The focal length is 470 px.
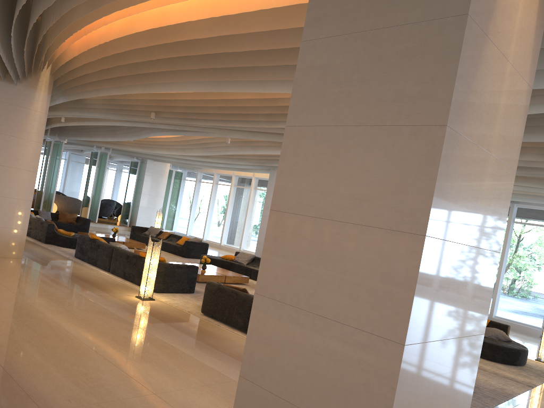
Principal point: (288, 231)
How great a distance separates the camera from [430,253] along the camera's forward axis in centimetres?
270

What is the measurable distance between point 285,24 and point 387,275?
340 cm

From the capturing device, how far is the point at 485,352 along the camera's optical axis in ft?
28.0

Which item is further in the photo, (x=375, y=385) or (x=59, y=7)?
(x=59, y=7)

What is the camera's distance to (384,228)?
2.81 meters

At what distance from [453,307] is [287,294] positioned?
3.61ft

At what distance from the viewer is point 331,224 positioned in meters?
3.08

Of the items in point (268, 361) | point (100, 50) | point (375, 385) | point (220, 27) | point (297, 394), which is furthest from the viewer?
point (100, 50)

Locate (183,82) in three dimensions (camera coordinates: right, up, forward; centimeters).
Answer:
(-163, 231, 734)

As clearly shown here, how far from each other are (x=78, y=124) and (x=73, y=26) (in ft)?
25.6

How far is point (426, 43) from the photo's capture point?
2.76 metres

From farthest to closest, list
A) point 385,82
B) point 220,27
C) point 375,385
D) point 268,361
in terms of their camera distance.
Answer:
1. point 220,27
2. point 268,361
3. point 385,82
4. point 375,385

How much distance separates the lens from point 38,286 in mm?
7819

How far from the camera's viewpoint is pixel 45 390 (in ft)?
13.3

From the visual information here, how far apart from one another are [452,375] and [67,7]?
565 cm

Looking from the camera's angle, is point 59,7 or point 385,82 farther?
point 59,7

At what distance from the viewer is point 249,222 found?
21.0m

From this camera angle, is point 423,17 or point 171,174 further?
point 171,174

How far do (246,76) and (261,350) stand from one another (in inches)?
165

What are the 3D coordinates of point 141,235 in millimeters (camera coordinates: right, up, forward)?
(-5496, -165, 17582)

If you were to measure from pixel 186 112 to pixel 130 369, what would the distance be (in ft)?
21.2

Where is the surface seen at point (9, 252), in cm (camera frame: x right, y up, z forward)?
(-584, -44, 985)

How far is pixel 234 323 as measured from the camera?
7347 mm
